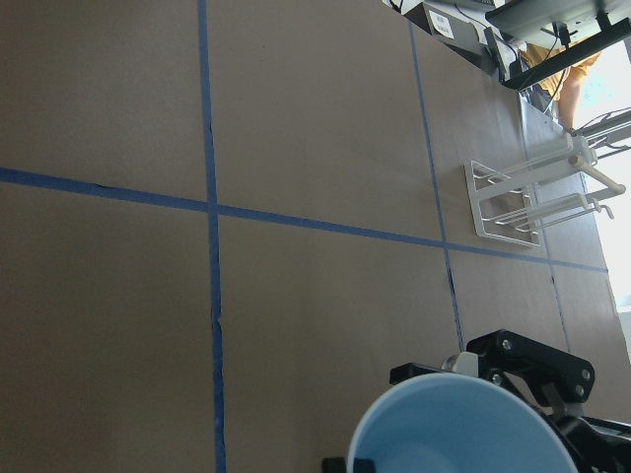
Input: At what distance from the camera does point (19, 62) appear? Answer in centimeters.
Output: 33.9
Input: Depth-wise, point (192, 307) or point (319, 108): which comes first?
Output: point (192, 307)
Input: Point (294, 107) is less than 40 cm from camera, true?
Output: No.
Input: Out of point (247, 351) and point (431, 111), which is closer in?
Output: point (247, 351)
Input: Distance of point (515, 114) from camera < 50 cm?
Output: No.
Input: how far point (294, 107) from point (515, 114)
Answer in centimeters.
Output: 70.1
